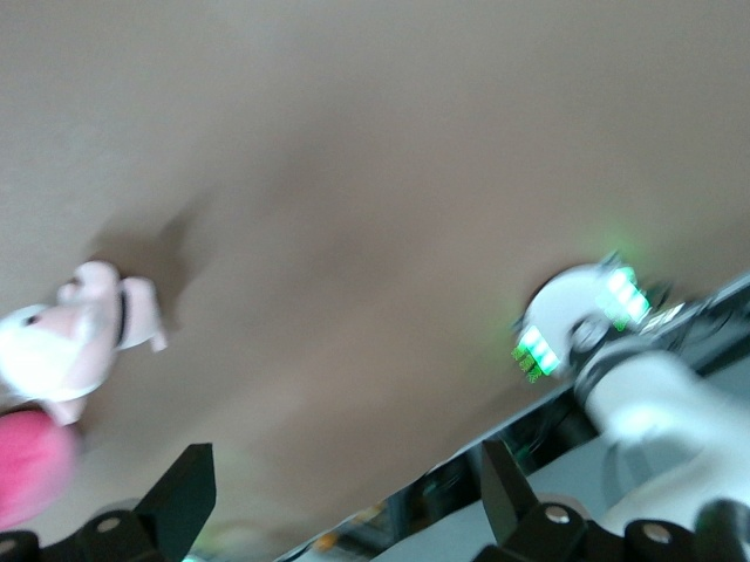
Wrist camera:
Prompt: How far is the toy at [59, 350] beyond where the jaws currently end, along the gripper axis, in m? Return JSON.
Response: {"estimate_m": 0.298}

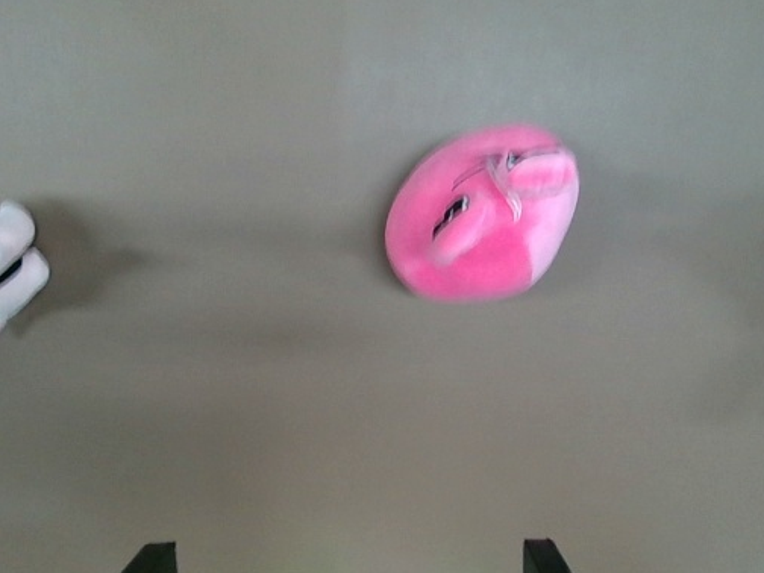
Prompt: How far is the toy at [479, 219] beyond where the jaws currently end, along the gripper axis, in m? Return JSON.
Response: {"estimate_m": 0.290}

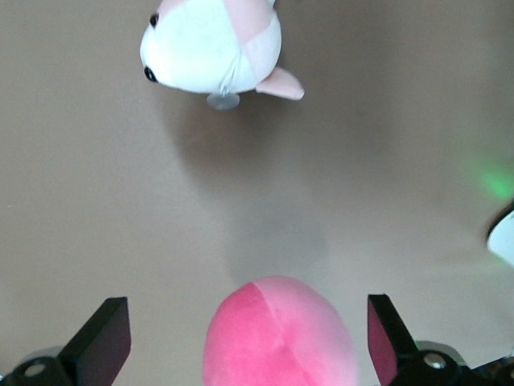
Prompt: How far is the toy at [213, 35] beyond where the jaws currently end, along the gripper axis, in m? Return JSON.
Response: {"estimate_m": 0.143}

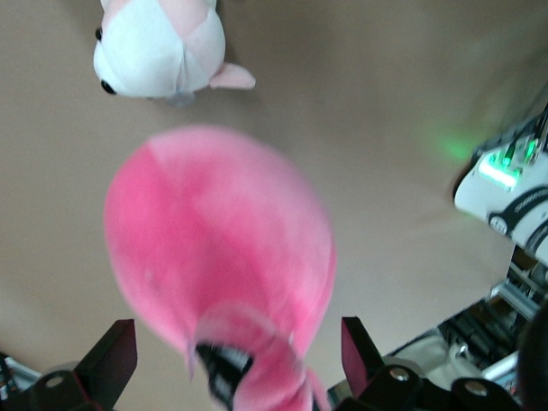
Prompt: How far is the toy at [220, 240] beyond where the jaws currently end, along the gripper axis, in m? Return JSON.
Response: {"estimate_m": 0.089}

